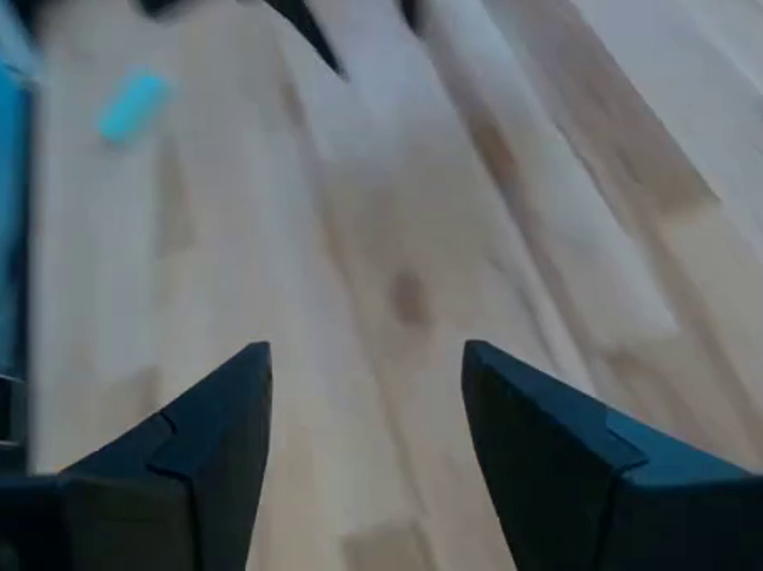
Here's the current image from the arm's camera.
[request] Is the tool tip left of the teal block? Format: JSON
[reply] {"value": false}
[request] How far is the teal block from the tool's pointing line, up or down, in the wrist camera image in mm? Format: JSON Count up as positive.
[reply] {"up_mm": 30}
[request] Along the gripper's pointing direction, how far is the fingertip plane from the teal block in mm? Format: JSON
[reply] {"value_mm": 334}
